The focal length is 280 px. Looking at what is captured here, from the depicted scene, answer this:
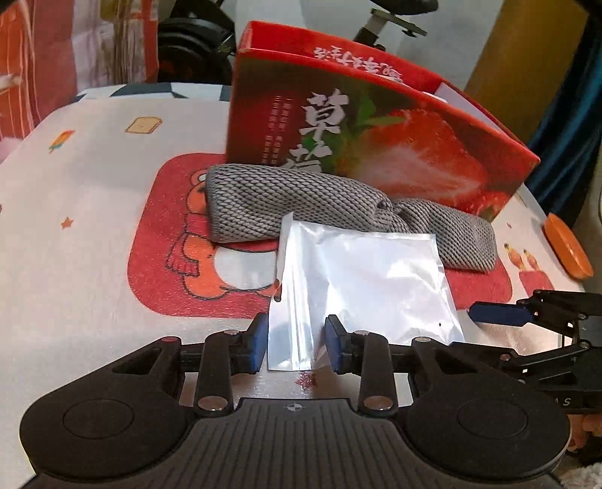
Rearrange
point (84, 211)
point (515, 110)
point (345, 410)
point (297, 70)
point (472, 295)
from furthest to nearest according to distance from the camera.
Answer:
point (515, 110)
point (472, 295)
point (84, 211)
point (297, 70)
point (345, 410)

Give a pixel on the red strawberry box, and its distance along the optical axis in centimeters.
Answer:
[376,112], 16.8 centimeters

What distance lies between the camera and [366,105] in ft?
0.54

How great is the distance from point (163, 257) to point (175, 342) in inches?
4.24

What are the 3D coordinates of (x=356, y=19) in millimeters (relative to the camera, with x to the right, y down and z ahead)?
(243, -946, 824)

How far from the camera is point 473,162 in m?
0.20

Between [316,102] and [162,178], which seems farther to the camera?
[162,178]

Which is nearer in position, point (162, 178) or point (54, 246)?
point (54, 246)

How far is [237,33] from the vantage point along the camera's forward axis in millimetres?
608

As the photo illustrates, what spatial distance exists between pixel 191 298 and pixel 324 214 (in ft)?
0.36

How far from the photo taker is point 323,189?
0.20 m

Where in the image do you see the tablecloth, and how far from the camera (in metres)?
(75,225), 0.176 metres

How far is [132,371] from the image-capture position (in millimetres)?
70

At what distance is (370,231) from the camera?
218mm

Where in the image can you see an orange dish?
(567,245)

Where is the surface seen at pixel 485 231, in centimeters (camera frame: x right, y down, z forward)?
(20.1, -2.2, 25.0)

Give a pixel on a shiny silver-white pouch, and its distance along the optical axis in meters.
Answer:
[358, 278], 0.198 meters

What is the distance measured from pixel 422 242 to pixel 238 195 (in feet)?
0.52

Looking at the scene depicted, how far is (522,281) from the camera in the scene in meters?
0.27

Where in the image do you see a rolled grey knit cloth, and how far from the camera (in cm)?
(301, 199), 19.5 cm

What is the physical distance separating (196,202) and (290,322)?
0.13 m

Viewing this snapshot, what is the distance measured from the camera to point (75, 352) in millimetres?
124
